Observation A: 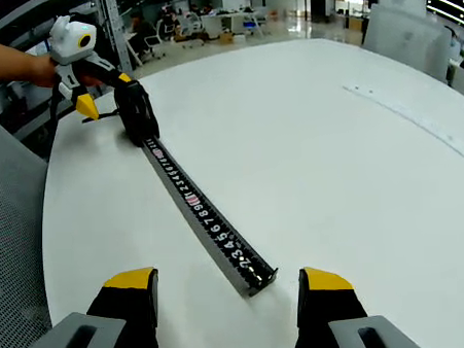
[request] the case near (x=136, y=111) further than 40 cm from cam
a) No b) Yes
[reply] a
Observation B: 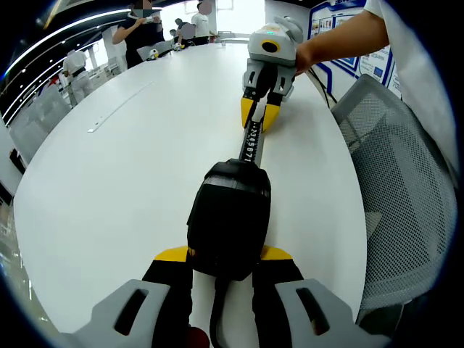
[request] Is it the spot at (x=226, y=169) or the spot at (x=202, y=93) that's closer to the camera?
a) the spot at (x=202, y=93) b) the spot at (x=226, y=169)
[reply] b
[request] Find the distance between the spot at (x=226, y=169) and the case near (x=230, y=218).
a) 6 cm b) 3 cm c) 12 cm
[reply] b
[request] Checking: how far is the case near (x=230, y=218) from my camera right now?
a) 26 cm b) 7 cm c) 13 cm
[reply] b
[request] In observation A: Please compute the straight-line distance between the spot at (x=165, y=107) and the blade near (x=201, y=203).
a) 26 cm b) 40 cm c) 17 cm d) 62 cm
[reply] a
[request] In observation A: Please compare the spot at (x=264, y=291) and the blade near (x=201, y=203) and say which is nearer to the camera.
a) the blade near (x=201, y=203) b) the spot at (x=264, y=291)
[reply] b
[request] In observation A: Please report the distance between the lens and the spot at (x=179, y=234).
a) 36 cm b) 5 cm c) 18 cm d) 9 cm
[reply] c
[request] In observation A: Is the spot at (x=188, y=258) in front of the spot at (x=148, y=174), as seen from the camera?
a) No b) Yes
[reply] b
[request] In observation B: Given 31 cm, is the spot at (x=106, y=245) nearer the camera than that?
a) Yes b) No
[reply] a
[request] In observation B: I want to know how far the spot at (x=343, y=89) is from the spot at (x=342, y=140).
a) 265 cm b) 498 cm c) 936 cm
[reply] a
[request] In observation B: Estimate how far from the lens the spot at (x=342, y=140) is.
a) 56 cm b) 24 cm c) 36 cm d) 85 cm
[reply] b
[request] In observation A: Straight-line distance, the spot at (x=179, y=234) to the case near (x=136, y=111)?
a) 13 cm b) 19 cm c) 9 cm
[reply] b
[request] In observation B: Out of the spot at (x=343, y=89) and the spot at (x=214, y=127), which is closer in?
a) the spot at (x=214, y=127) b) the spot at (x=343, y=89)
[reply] a
